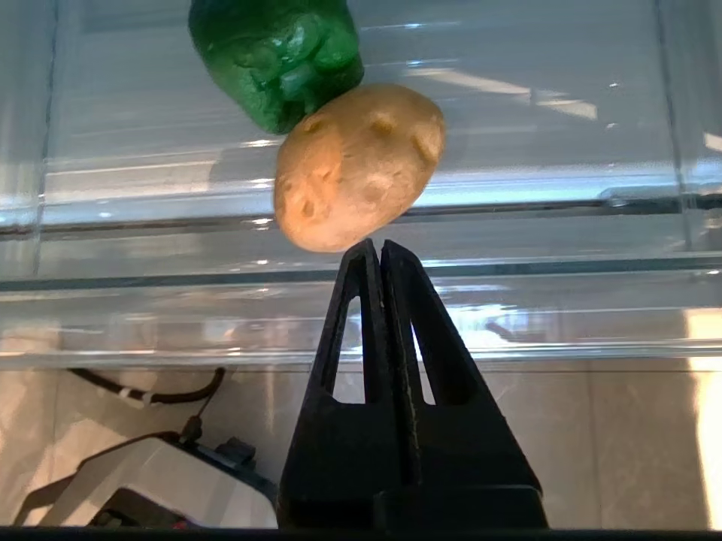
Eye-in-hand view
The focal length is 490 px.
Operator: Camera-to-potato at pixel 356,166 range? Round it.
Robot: 22 cm
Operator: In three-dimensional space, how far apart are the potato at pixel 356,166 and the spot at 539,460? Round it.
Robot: 95 cm
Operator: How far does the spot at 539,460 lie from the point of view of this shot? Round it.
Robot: 99 cm
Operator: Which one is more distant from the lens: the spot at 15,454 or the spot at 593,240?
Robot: the spot at 15,454
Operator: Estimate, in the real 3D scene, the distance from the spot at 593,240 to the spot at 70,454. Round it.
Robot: 128 cm
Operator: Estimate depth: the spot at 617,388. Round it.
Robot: 100 cm
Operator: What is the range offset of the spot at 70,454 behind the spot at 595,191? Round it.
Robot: 84 cm
